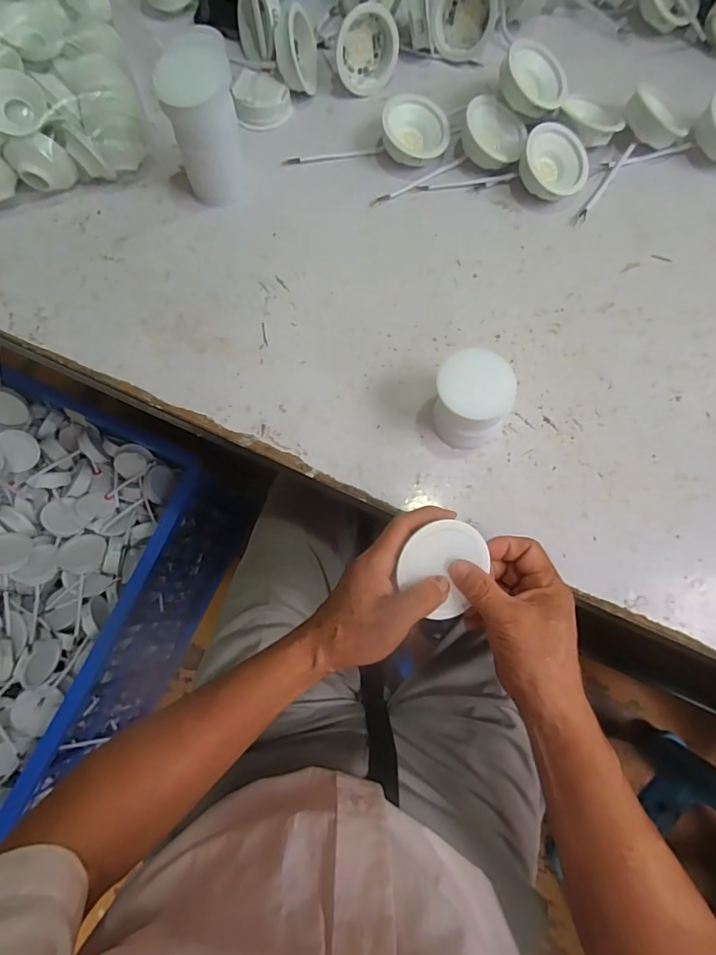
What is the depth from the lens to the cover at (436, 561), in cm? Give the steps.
Edge pixels: (442, 519), (442, 621)
True size parallel to the image plane ~ 7.4 cm
Size in pixels = 621 - 519 = 102 px
Focal length ~ 470 px
Distance = focal length * true size / size in pixels = 470 * 7.4 / 102 = 34.1 cm
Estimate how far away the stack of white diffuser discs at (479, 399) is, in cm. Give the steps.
Edge pixels: (473, 348), (473, 449)
True size parallel to the image plane ~ 8.5 cm
Size in pixels = 449 - 348 = 101 px
Distance = focal length * true size / size in pixels = 470 * 8.5 / 101 = 39.6 cm
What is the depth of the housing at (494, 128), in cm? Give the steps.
Edge pixels: (493, 95), (493, 171)
True size parallel to the image plane ~ 7.7 cm
Size in pixels = 171 - 95 = 76 px
Distance = focal length * true size / size in pixels = 470 * 7.7 / 76 = 47.6 cm
